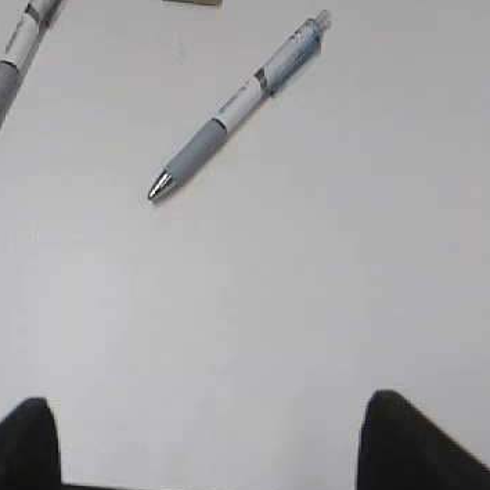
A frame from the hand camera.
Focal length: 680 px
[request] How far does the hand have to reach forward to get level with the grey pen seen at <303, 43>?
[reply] 0.287 m
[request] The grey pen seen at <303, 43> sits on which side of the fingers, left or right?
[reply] Right
